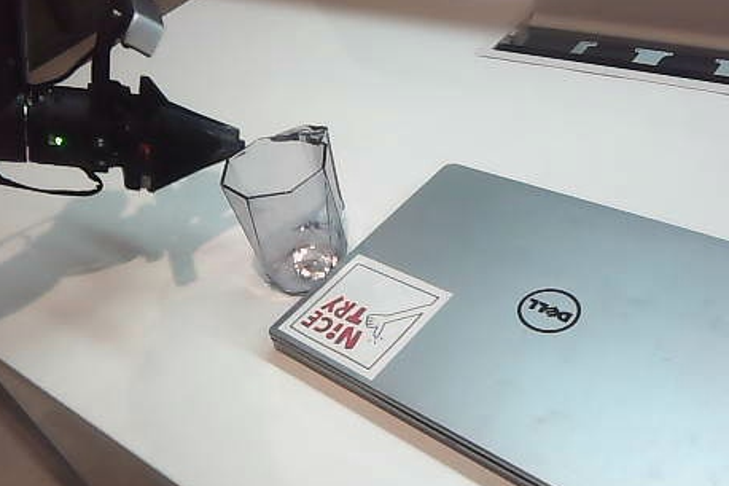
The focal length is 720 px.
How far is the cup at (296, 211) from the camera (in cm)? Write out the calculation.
Actual size ≈ 8.1 cm
Endpoints: (239, 224), (343, 201)
Apparent size = √((343 - 239)² + (224 - 201)²) = 107 px
Depth = focal length × actual size / apparent size = 720 × 8.1 / 107 = 54.5 cm
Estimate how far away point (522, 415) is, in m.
0.43
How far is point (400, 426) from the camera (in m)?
0.46
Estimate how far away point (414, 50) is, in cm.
82.2
